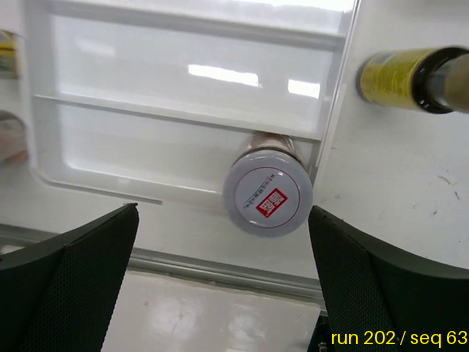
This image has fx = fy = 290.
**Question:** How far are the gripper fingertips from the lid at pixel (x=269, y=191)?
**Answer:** Close to 53 millimeters.

